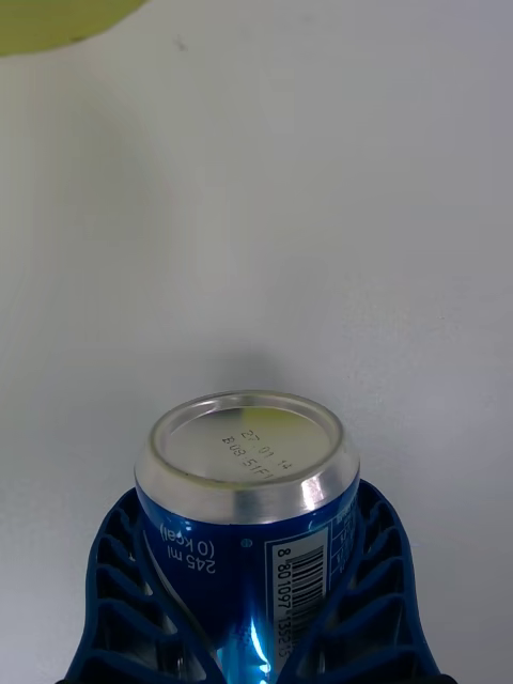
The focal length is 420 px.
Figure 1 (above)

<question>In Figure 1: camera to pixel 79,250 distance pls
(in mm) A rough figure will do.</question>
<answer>156 mm.</answer>
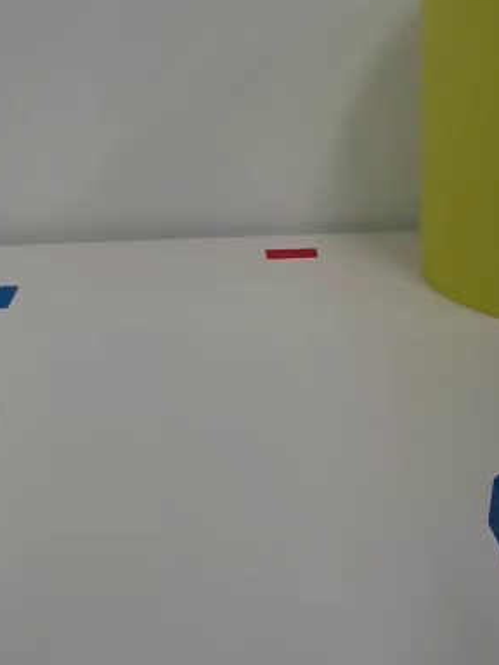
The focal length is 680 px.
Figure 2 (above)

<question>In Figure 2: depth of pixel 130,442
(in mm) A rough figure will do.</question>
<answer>398 mm.</answer>
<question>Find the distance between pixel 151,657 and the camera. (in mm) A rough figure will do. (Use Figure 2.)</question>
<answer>282 mm.</answer>
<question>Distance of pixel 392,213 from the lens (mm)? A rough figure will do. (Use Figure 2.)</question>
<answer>636 mm.</answer>
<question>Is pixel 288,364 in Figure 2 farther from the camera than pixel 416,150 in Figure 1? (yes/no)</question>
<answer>Yes.</answer>
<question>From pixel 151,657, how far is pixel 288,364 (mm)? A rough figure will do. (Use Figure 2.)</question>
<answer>223 mm.</answer>
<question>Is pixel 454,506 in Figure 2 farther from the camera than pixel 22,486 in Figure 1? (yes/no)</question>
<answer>Yes.</answer>
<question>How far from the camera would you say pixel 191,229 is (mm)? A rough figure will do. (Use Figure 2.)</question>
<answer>640 mm.</answer>
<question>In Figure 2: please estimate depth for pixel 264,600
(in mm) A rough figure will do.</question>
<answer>304 mm.</answer>
